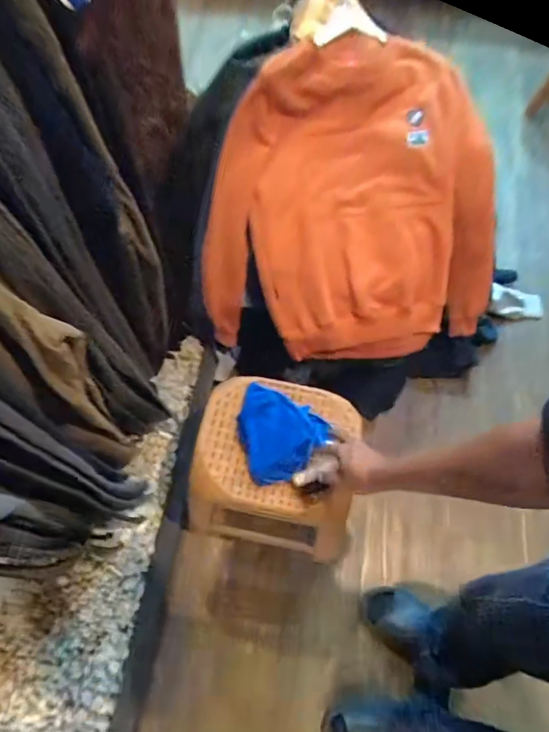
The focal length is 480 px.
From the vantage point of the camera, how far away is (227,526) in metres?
1.149

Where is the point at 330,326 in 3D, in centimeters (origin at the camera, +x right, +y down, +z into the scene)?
(12.1, -8.6, 104.1)

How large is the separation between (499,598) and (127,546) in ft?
2.702

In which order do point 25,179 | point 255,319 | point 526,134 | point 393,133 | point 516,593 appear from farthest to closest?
1. point 526,134
2. point 255,319
3. point 393,133
4. point 516,593
5. point 25,179

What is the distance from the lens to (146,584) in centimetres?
115.1

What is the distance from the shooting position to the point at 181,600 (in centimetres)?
117.3

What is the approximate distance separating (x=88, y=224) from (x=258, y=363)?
73.7cm

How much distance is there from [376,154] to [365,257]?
229mm

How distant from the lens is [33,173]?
21.92 inches

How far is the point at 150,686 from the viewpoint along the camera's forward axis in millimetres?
1065

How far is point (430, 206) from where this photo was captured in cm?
104.6

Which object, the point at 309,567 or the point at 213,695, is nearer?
the point at 213,695

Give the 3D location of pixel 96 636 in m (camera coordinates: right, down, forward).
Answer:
(-0.413, 0.626, 1.106)

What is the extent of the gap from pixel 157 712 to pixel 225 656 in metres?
0.180

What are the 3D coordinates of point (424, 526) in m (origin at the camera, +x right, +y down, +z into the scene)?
(0.450, 0.481, 1.434)

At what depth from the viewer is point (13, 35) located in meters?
0.486

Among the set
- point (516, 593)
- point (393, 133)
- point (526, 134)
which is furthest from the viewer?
point (526, 134)

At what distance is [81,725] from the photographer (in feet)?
3.434

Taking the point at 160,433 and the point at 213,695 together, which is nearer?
the point at 213,695

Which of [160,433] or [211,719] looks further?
[160,433]

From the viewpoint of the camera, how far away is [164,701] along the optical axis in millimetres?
1061

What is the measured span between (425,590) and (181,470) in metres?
0.705

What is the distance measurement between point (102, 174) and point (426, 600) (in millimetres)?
1145
